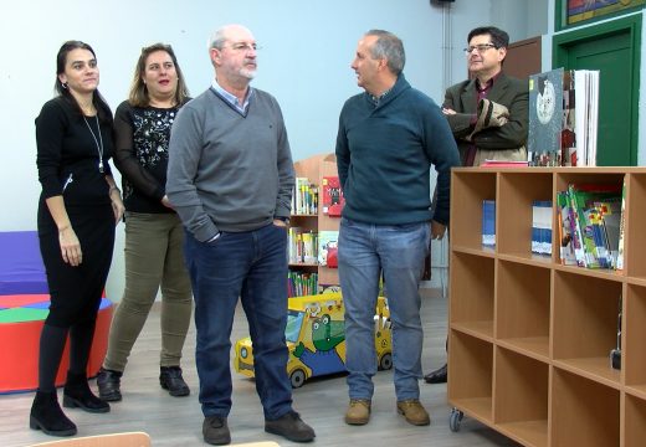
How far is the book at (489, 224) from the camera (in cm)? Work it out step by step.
Edges: (488, 199), (488, 247)
True span ≈ 18.3 cm
Span in pixels = 247 − 199 = 48 px
Focal length ≈ 820 px
Depth = focal length × true span ÷ span in pixels = 820 × 18.3 ÷ 48 = 312.6 cm
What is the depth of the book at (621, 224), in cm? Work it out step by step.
Edges: (625, 178), (617, 269)
True span ≈ 26.6 cm
Span in pixels = √((625 − 617)² + (269 − 178)²) = 91 px
Depth = focal length × true span ÷ span in pixels = 820 × 26.6 ÷ 91 = 239.7 cm
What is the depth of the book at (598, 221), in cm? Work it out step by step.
Edges: (599, 187), (599, 268)
True span ≈ 24.9 cm
Span in pixels = 268 − 187 = 81 px
Depth = focal length × true span ÷ span in pixels = 820 × 24.9 ÷ 81 = 252.1 cm
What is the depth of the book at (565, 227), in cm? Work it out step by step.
Edges: (560, 192), (568, 264)
True span ≈ 22.9 cm
Span in pixels = √((568 − 560)² + (264 − 192)²) = 72 px
Depth = focal length × true span ÷ span in pixels = 820 × 22.9 ÷ 72 = 260.8 cm
